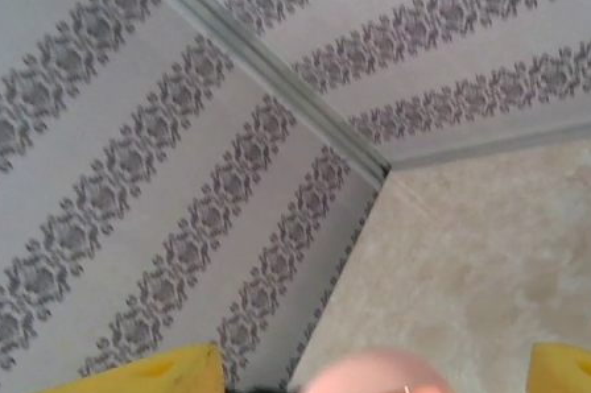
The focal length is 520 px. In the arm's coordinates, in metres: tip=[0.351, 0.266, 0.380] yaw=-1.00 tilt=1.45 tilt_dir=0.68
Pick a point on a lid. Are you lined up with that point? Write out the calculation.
Lid: at (381, 391)
Where the gripper would land if lowered straight down: below the image
Error right in the image ~ -0.024 m
Error up in the image ~ 0.019 m
Image right, in the arm's axes = (cos(yaw), sin(yaw)) = (cos(-1.00), sin(-1.00)) = (0.540, -0.841)
Image up, in the arm's axes = (-sin(yaw), cos(yaw)) = (0.841, 0.540)
Move = error right * image right + error up * image up = -0.024 * (0.540, -0.841) + 0.019 * (0.841, 0.540) = (0.003, 0.030) m
Goal = tip + move = (0.351, 0.266) + (0.003, 0.030) = (0.354, 0.296) m
Length of the move = sqrt(0.003**2 + 0.030**2) = 0.030 m
Lined up (within 0.02 m)? 0.030 >= 0.02, so no
